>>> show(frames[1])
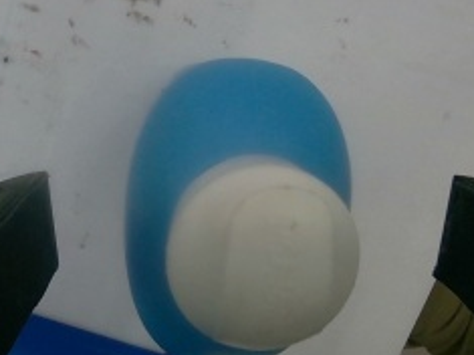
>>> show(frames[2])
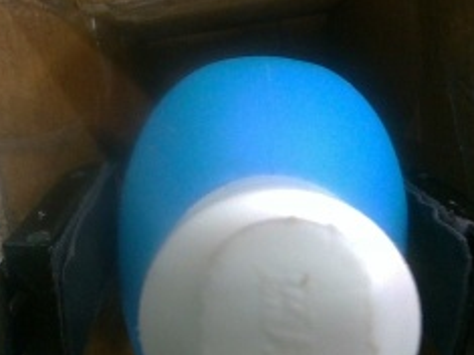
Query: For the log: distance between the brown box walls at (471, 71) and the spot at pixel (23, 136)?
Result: about 9.6 centimetres
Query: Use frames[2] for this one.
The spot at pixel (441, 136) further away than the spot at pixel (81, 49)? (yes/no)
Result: no
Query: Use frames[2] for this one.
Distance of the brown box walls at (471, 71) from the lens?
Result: about 9.8 centimetres
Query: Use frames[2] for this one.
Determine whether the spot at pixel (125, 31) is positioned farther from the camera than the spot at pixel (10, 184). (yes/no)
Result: yes
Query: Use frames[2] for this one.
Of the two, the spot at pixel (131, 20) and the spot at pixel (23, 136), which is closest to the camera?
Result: the spot at pixel (23, 136)
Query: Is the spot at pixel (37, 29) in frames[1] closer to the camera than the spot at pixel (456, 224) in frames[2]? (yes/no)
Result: no
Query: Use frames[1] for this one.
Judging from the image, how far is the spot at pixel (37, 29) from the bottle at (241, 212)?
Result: about 21.5 centimetres
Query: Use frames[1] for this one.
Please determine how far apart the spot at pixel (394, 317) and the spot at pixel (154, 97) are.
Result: about 21.0 centimetres
